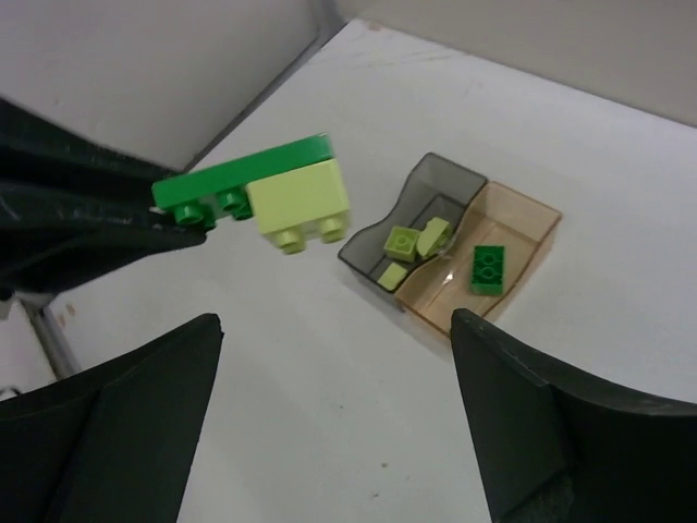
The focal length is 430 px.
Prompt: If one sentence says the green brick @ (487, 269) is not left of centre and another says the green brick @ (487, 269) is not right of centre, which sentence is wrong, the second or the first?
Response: the second

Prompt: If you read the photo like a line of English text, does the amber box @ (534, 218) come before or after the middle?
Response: after

